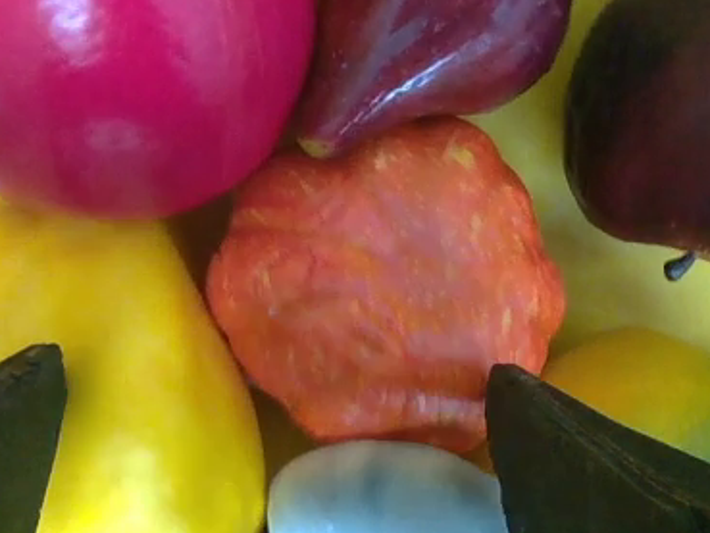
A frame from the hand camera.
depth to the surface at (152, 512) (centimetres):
14.0
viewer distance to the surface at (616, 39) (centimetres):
16.3
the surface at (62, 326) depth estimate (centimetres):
14.3
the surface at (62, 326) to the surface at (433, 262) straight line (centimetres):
7.5
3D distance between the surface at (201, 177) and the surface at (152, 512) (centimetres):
6.5
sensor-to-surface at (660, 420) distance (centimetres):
16.7
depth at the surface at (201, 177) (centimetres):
13.8
